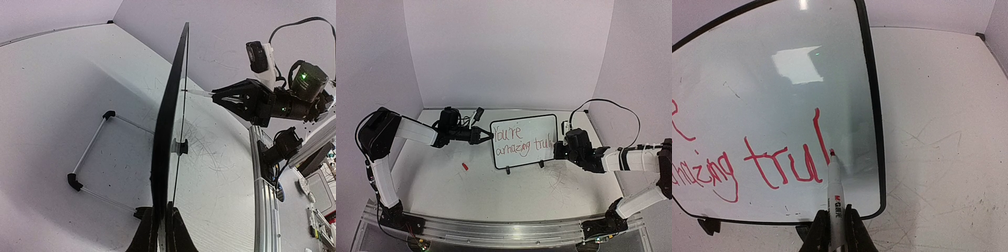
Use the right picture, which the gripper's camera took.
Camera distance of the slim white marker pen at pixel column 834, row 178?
Looks like 11.5 centimeters.
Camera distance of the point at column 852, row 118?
Looks like 12.5 centimeters.
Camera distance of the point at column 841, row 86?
Looks like 11.5 centimeters.
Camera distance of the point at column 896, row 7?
Looks like 37.4 centimeters.
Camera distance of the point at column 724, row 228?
Looks like 20.7 centimeters.
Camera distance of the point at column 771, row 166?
Looks like 14.6 centimeters.
